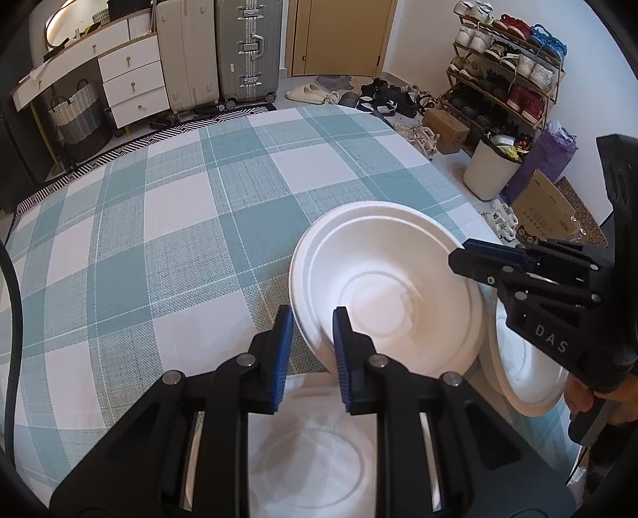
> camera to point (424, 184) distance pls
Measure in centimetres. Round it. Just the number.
30
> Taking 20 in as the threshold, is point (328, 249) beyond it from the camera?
No
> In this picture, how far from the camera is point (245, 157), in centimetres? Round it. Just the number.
29
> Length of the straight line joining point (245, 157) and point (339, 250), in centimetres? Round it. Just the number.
20
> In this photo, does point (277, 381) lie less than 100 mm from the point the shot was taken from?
Yes
